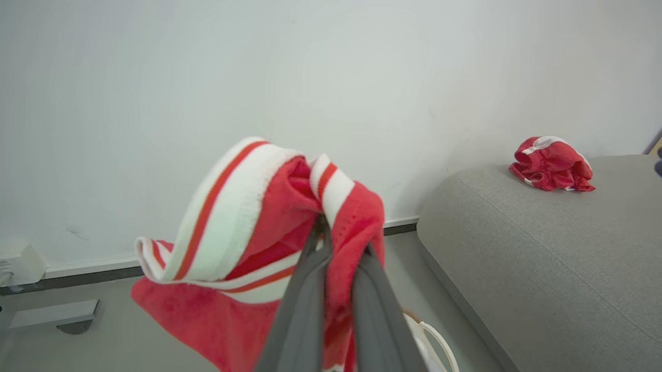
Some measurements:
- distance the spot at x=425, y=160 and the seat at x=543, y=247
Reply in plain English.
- I get 390 mm.
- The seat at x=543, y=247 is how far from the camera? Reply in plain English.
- Roughly 456 mm.
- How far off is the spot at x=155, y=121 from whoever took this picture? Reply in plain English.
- Estimated at 489 mm.
